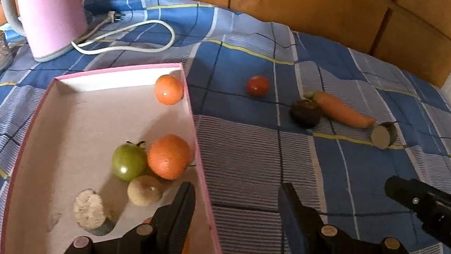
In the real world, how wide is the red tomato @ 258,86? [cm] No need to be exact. Roughly 3 cm.
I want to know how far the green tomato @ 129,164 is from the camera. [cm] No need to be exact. Roughly 16 cm.
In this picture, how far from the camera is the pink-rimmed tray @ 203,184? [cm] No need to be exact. Roughly 16 cm.
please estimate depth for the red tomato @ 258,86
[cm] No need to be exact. Roughly 28 cm.
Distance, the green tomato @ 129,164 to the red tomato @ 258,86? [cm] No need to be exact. Roughly 19 cm.
